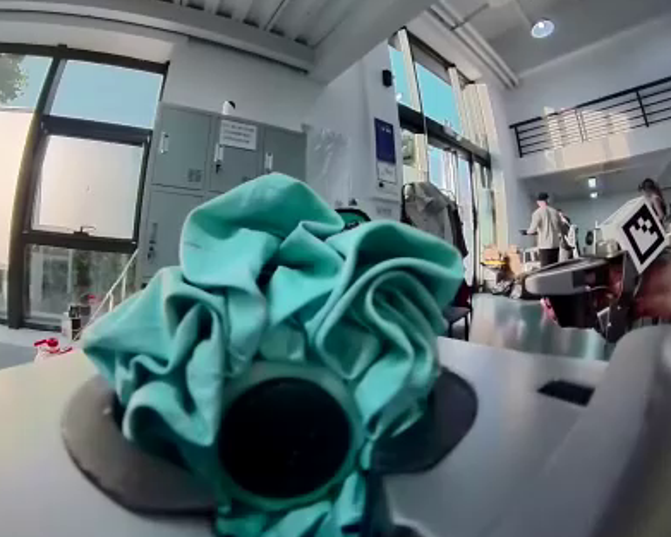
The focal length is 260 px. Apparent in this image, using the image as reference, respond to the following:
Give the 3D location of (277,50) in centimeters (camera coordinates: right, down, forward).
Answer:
(-38.8, -177.9, 161.0)

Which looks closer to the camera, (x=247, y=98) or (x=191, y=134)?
(x=191, y=134)

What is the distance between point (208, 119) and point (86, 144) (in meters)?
1.108

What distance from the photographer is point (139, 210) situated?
148.5 cm

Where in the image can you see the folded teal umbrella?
(277, 297)

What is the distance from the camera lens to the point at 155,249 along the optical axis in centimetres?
104.1

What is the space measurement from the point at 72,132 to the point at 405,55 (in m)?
4.641

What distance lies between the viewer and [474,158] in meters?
4.849

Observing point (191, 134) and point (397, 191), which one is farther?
point (397, 191)

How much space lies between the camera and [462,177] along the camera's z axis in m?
4.496

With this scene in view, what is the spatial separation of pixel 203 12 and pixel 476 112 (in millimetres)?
6180

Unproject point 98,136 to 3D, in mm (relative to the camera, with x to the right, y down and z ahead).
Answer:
(-1676, -880, 1178)

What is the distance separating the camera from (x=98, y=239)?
1.337 meters

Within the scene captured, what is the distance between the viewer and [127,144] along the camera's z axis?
134.5 centimetres

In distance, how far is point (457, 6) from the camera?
314.5cm

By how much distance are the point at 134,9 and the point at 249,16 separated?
3.027 ft

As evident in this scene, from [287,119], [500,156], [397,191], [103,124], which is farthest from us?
[500,156]

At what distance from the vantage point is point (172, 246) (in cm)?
109.0
